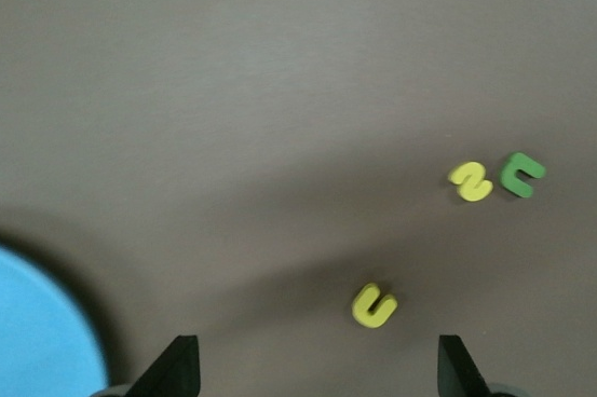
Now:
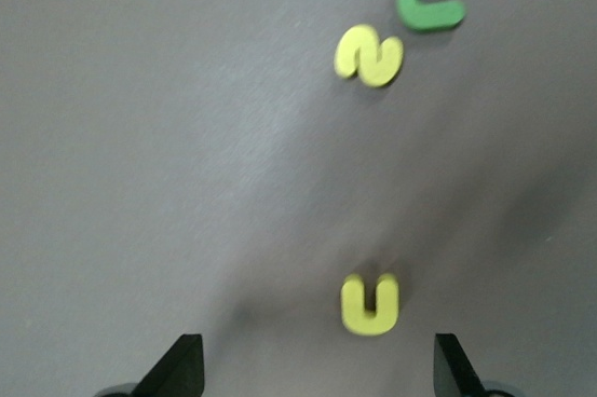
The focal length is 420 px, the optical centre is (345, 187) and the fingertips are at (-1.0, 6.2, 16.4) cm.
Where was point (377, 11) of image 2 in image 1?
[491, 163]
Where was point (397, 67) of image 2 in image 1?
[482, 197]
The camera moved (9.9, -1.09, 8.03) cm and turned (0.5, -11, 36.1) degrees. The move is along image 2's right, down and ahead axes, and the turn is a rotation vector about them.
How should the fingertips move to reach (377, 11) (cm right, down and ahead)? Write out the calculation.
In image 1: (491, 163)
Lens distortion: small
Corrected for the turn = (491, 163) rotated by (-0.5, 11, -36.1) degrees = (537, 51)
Shift in x = 537 - 377 = 160 px
Pixels from centre = 537 - 345 = 192 px
Depth = (focal length × move right - pixels from centre × move ahead) / shift = (420 × 9.9 - 192 × 8.03) / 160 = (4158 - 1541.76) / 160 = 2616.24 / 160 = 16.4 cm
Right of the camera = (x - centre x) × depth / focal length = (377 - 345) × 16.4 / 420 = 1.2 cm
Down from the camera = (y - centre y) × depth / focal length = (11 - 187) × 16.4 / 420 = -6.9 cm
Offset = (right, down, depth) - fingertips = (1.2, -6.9, 16.4) - (-1.0, 6.2, 16.4) = (2.2, -13.1, 0.0) cm
Between the fingers? no
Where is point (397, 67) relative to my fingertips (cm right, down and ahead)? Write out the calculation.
In image 1: (482, 197)
Lens distortion: small
Corrected for the turn = (482, 197) rotated by (-0.5, 11, -36.1) degrees = (551, 86)
Shift in x = 551 - 397 = 154 px
Pixels from centre = 551 - 345 = 206 px
Depth = (focal length × move right - pixels from centre × move ahead) / shift = (420 × 9.9 - 206 × 8.03) / 154 = (4158 - 1654.18) / 154 = 2503.82 / 154 = 16.3 cm
Right of the camera = (x - centre x) × depth / focal length = (397 - 345) × 16.3 / 420 = 2.0 cm
Down from the camera = (y - centre y) × depth / focal length = (67 - 187) × 16.3 / 420 = -4.7 cm
Offset = (right, down, depth) - fingertips = (2.0, -4.7, 16.3) - (-1.0, 6.2, 16.4) = (3.0, -10.9, -0.1) cm
Between the fingers? no
